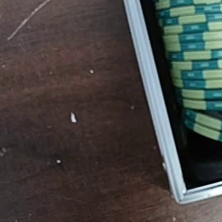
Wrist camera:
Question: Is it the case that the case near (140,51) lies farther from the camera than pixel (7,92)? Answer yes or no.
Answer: No.

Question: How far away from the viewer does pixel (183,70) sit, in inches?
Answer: Its depth is about 4.9 inches.

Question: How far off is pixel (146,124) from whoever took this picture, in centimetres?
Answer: 15.8 centimetres.

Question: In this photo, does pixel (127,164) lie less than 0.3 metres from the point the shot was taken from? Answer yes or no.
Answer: Yes.

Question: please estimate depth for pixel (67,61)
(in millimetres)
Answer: Estimated at 165 millimetres.

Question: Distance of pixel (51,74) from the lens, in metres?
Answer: About 0.165 metres.

